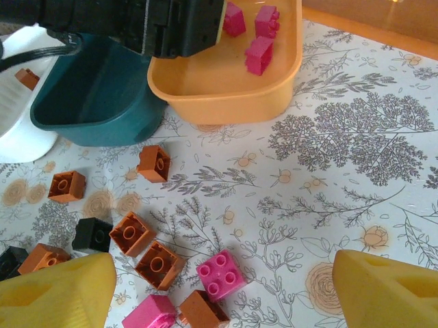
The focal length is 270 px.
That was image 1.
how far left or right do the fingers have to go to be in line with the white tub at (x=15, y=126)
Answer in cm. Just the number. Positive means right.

-24.6

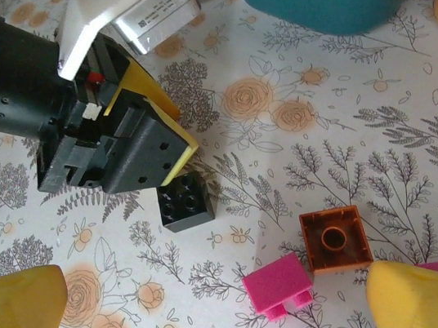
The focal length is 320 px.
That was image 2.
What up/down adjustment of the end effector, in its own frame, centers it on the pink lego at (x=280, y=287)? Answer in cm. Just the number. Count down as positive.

+5.6

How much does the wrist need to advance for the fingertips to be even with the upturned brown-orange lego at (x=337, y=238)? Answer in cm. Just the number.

6.9

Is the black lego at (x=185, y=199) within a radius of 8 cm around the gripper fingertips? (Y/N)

N

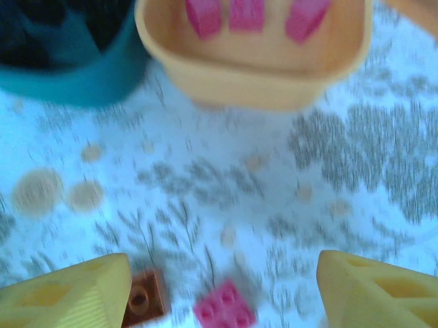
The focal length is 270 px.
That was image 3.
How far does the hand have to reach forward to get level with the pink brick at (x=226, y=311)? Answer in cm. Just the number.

4.5

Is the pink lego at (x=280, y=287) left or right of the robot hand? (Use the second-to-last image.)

right

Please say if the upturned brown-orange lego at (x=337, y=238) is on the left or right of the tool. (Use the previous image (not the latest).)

right

